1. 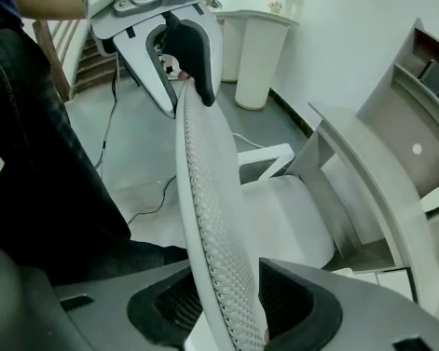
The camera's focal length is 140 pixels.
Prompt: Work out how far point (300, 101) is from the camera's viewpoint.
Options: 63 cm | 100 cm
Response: 100 cm

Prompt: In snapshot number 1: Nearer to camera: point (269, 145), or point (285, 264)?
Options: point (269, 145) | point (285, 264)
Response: point (285, 264)

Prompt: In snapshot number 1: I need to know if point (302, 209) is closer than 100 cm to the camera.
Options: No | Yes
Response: Yes

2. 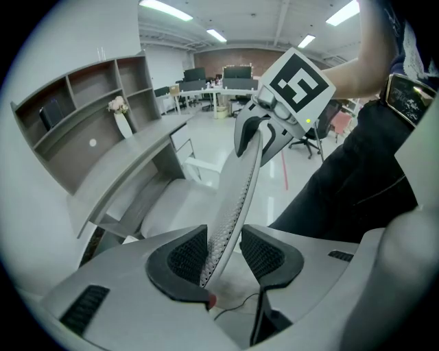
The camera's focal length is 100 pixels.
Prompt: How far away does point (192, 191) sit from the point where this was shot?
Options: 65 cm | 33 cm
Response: 65 cm

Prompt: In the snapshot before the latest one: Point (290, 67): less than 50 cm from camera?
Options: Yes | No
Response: No

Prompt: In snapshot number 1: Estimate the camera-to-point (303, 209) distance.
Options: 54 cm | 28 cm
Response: 54 cm

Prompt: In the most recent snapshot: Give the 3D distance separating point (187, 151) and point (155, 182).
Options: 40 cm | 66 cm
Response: 40 cm

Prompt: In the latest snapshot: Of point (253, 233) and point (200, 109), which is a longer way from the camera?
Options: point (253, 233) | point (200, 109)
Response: point (200, 109)

